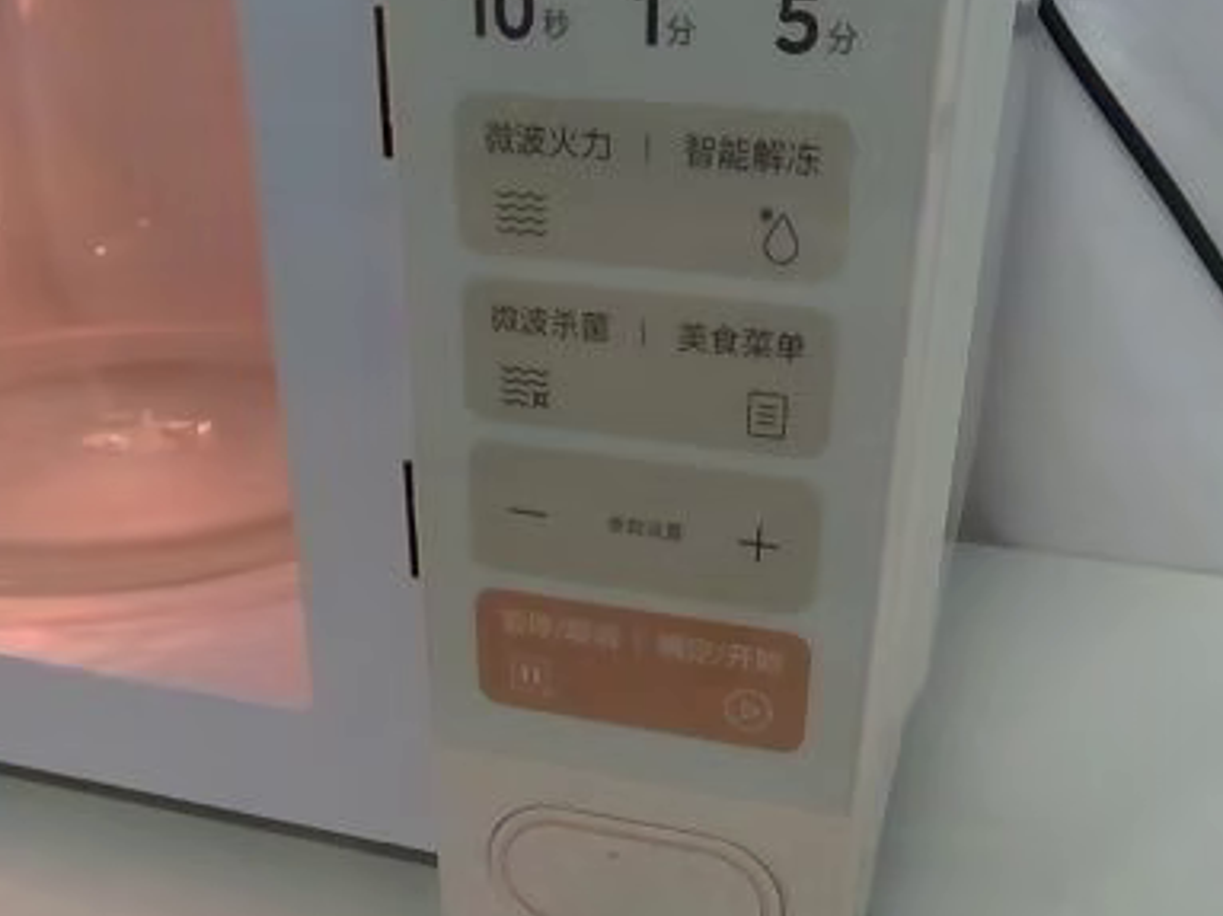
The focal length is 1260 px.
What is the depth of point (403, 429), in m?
0.207
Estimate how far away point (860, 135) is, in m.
0.168
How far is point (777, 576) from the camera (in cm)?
19.9
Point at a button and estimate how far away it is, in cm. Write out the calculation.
Pixel: (656, 885)
Edge pixels: (493, 854), (781, 911)
Apparent size = √((781 - 493)² + (911 - 854)²) = 294 px
Physical size ≈ 5.6 cm
Distance from the camera = focal length × physical size / apparent size = 1260 × 5.6 / 294 = 24.0 cm
